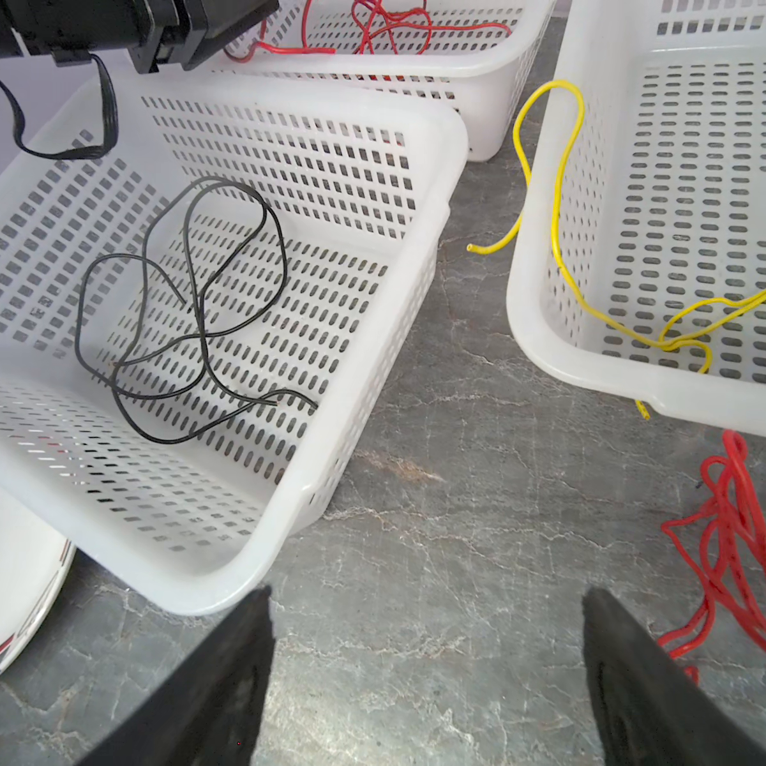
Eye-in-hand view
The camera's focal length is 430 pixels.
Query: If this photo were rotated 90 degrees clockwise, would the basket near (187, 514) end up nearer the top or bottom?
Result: top
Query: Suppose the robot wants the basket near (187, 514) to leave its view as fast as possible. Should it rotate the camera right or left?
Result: right
